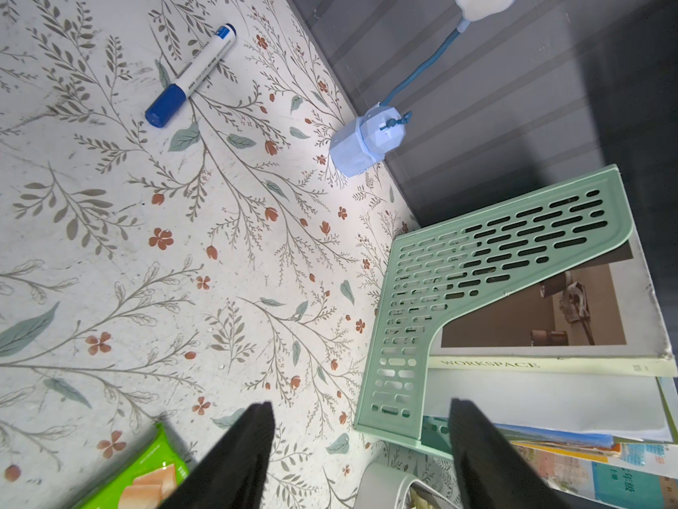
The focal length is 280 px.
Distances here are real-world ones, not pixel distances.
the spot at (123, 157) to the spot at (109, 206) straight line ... 4.0 centimetres
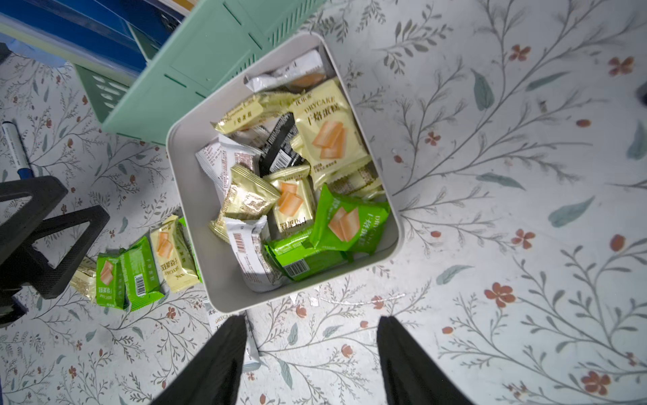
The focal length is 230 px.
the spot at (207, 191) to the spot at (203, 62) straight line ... 12.5 centimetres
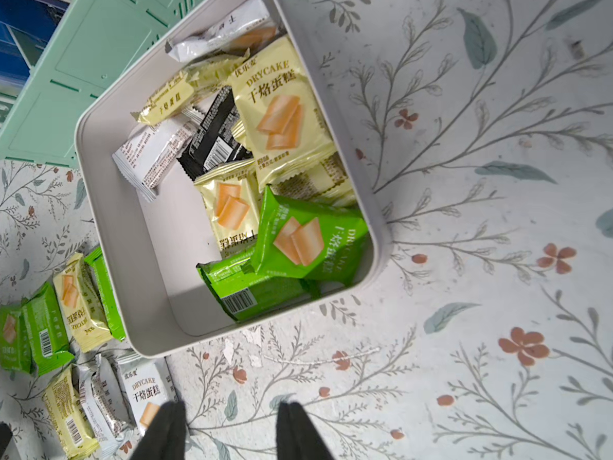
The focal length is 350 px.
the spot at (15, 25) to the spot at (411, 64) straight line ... 29.2 centimetres
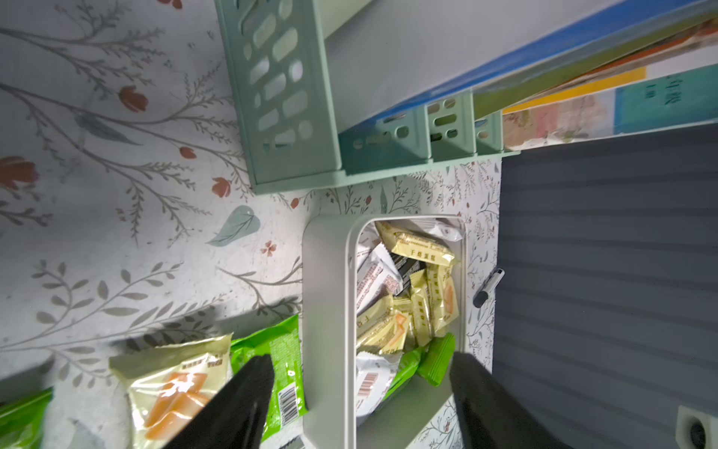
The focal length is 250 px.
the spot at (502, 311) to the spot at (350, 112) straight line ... 62.3 centimetres
